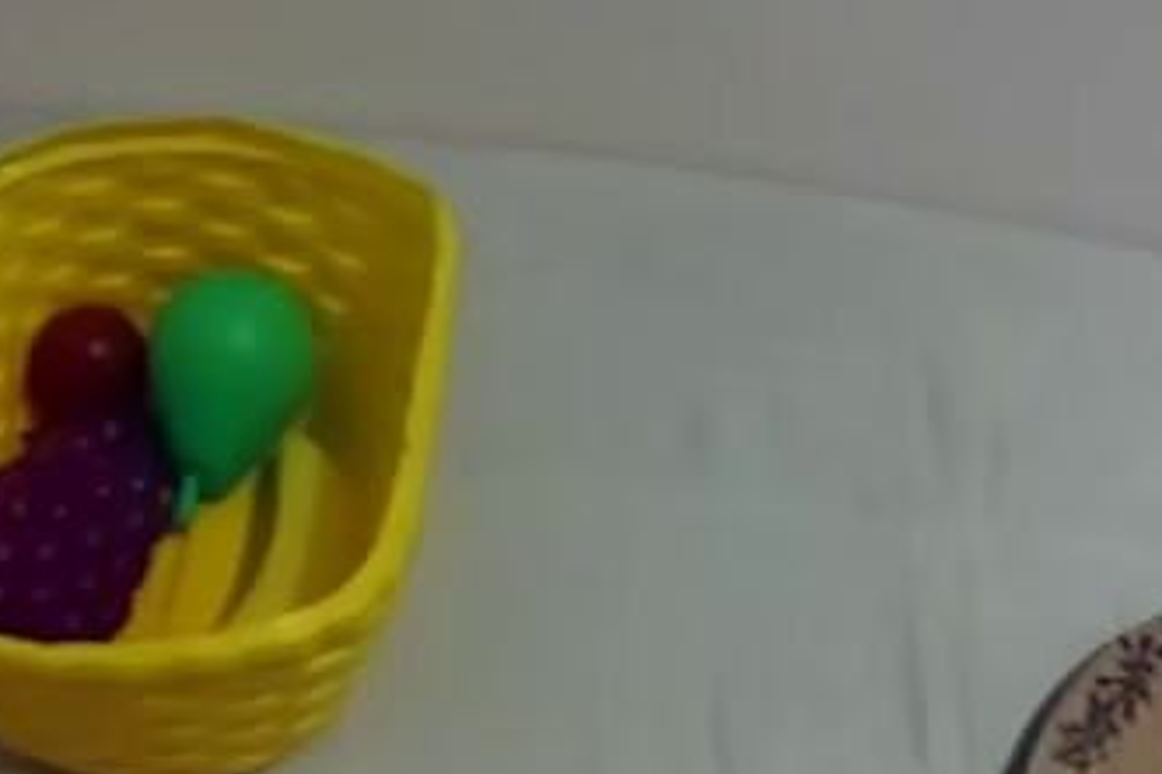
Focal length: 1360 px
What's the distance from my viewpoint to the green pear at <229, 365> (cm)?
It's about 46.6 cm away.
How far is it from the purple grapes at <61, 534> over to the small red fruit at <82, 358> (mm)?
Around 79 mm, point to point.
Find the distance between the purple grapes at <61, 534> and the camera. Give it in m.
The depth is 0.434 m.
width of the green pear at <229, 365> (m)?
Close to 0.058 m.
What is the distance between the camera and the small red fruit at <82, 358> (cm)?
Close to 47.9 cm.
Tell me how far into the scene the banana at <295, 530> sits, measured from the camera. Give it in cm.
The depth is 49.8 cm.
